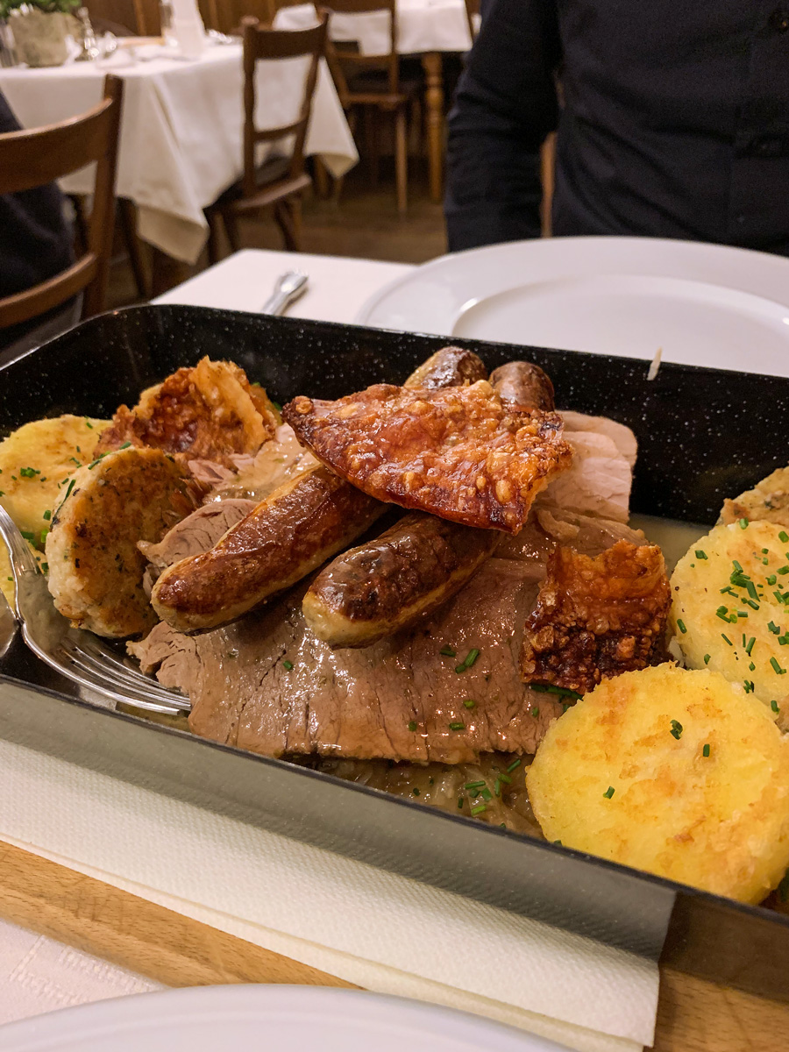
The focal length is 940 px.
From the image, the width of the grilled sausage at x=280, y=533 is estimated at 2.5 cm.
From one end to the other, the bread dumpling slice at x=112, y=537 is roughly 6.2 cm.
In the real scene, the bread dumpling slice at x=112, y=537 and the grilled sausage at x=280, y=533 are separated by 6.7 cm, point to point.
